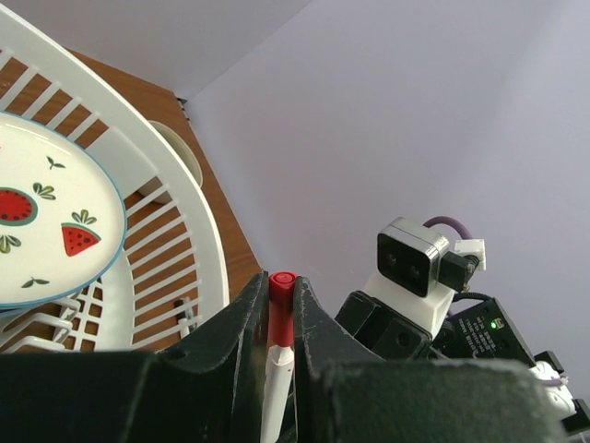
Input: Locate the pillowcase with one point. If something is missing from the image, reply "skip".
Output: skip
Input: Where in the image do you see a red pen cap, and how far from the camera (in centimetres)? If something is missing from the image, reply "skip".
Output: 282,309, 14.0 cm
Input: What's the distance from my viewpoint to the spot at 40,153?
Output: Estimated at 36.1 cm.
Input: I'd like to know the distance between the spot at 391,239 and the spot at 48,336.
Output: Roughly 34.8 cm in a straight line.
